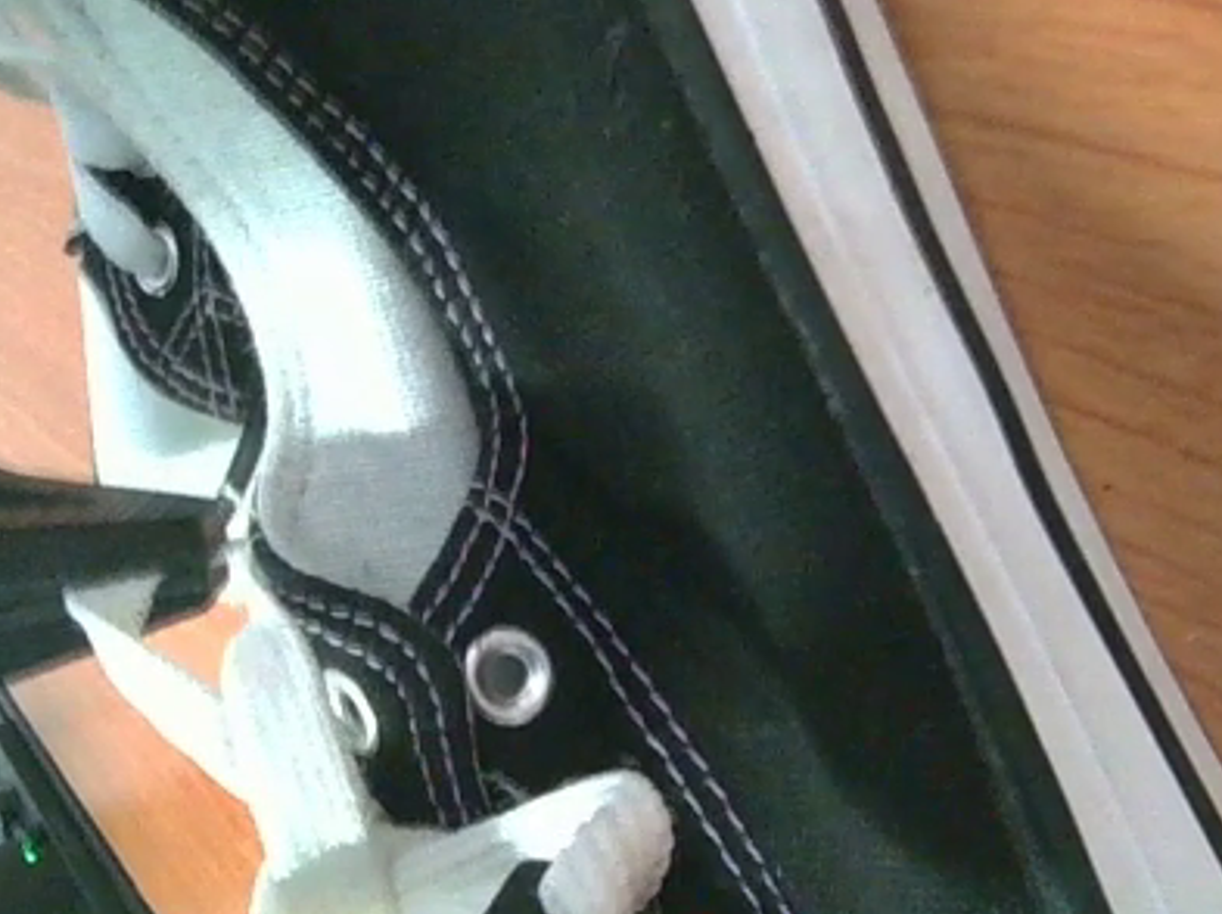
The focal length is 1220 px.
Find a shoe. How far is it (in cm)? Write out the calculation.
Location: (511, 178)
Edge pixels: (312, 653), (1006, 325)
Size in the image = √((1006 − 312)² + (653 − 325)²) = 768 px
True size ≈ 7.3 cm
Distance = focal length × true size / size in the image = 1220 × 7.3 / 768 = 11.6 cm
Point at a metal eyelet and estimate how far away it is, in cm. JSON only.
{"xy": [511, 676], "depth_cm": 12.4}
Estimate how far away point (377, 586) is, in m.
0.126
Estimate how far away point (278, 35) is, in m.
0.121
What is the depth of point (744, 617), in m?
0.110
